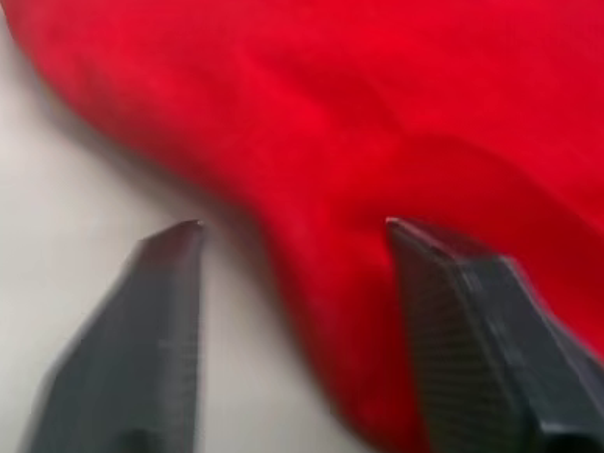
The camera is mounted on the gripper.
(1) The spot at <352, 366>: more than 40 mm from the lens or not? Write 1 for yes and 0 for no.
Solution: 1
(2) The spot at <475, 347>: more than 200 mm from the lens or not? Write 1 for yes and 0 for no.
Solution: 0
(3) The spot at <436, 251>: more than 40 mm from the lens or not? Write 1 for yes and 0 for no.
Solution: 1
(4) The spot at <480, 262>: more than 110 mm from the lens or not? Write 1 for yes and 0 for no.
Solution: 0
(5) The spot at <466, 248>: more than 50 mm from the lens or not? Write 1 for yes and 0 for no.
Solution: 1
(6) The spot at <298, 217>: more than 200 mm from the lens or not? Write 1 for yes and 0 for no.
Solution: 0
